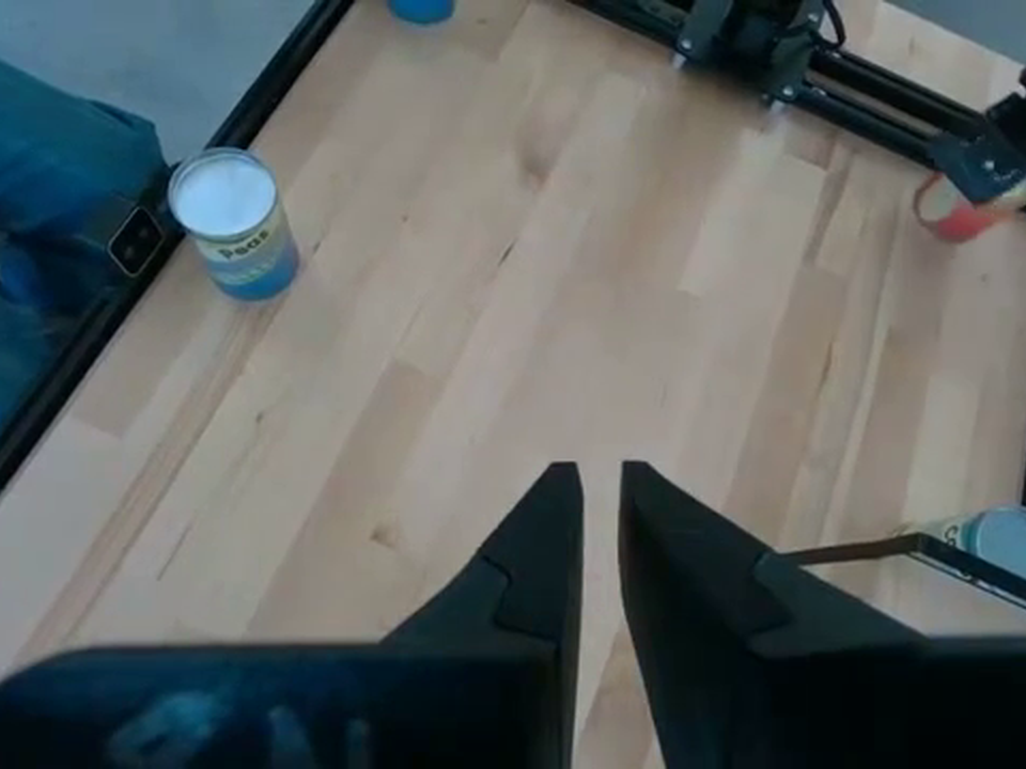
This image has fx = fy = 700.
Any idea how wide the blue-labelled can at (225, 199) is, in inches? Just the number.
2

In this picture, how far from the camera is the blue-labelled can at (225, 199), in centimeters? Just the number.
46

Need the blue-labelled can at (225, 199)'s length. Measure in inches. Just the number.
4

